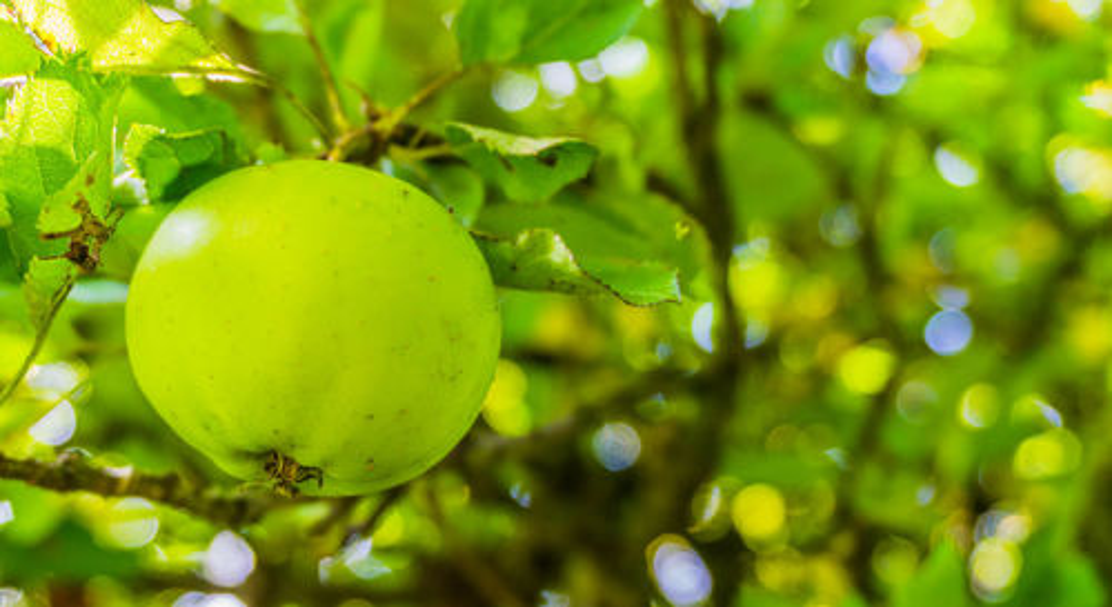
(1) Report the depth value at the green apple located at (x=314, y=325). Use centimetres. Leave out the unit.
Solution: 28.8
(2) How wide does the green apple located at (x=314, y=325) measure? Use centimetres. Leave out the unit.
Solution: 6.6
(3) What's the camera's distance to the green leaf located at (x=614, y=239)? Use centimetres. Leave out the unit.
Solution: 36.6
